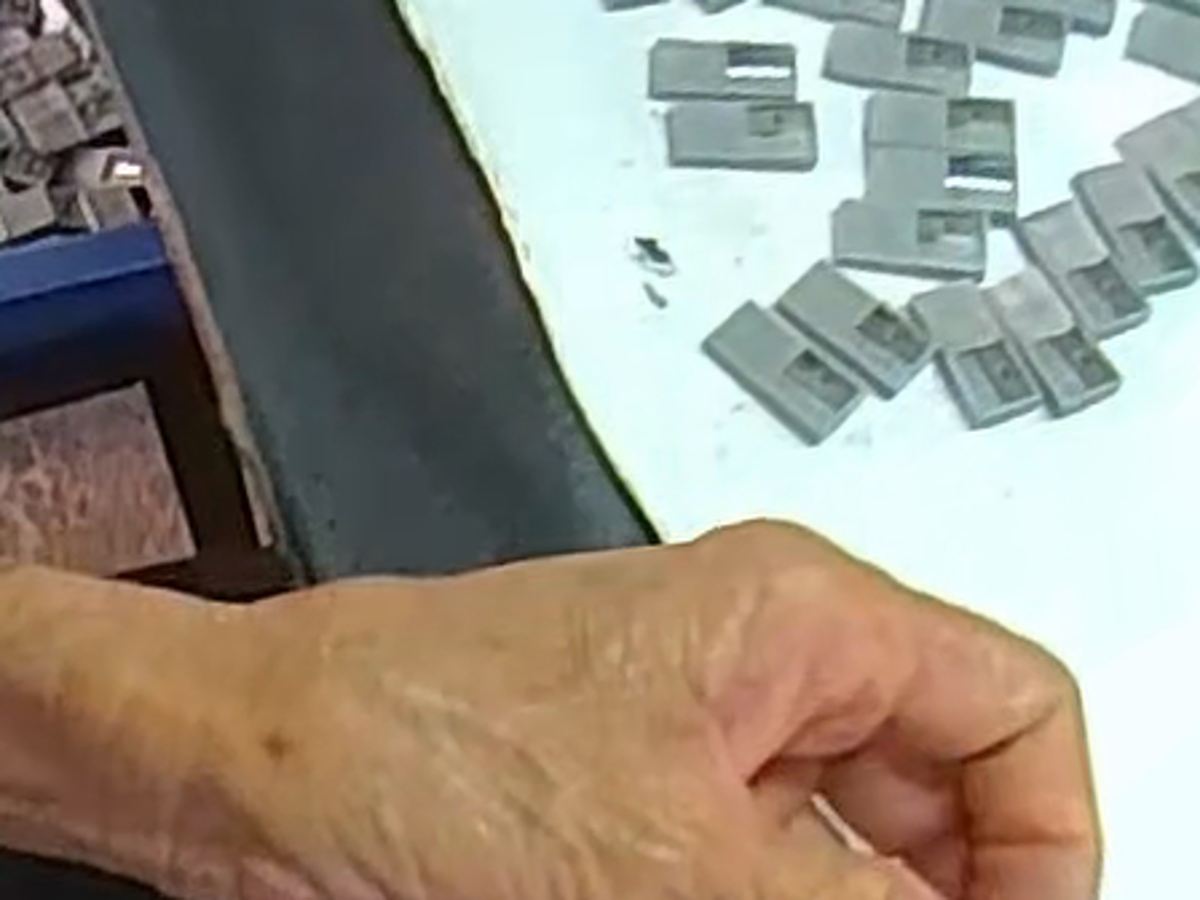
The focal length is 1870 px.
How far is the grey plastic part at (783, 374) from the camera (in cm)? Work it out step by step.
Edges: (722, 322), (844, 424)
Actual size ≈ 2.8 cm
Apparent size = sqrt((844 - 722)^2 + (424 - 322)^2) = 159 px
Depth = focal length * actual size / apparent size = 1870 * 2.8 / 159 = 32.9 cm
